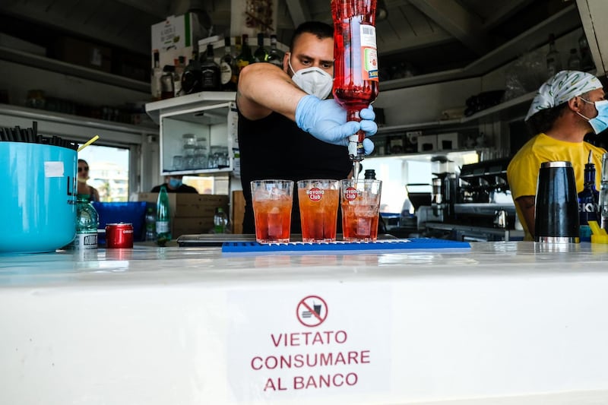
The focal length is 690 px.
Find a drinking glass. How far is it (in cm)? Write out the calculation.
Pixel: (272, 210)
Edge pixels: (272, 179), (273, 242)
Size in pixels = sqrt((273 - 272)^2 + (242 - 179)^2) = 63 px
Physical size ≈ 12.3 cm
Depth = focal length * physical size / size in pixels = 690 * 12.3 / 63 = 134.7 cm
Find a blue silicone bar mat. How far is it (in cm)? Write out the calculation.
Pixel: (343, 245)
Edge pixels: (222, 249), (468, 245)
Size in pixels = sqrt((468 - 222)^2 + (249 - 245)^2) = 246 px
Physical size ≈ 46.1 cm
Depth = focal length * physical size / size in pixels = 690 * 46.1 / 246 = 129.3 cm
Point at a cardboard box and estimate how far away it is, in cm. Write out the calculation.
Pixel: (190, 210)
Edge pixels: (137, 199), (228, 211)
Size in pixels = sqrt((228 - 137)^2 + (211 - 199)^2) = 92 px
Physical size ≈ 46.6 cm
Depth = focal length * physical size / size in pixels = 690 * 46.6 / 92 = 349.5 cm
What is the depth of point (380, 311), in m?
0.979
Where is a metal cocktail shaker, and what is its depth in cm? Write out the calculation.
Pixel: (556, 204)
Edge pixels: (555, 162), (557, 242)
Size in pixels = sqrt((557 - 555)^2 + (242 - 162)^2) = 80 px
Physical size ≈ 18.3 cm
Depth = focal length * physical size / size in pixels = 690 * 18.3 / 80 = 157.8 cm
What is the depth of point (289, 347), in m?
0.955
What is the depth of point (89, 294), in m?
0.918
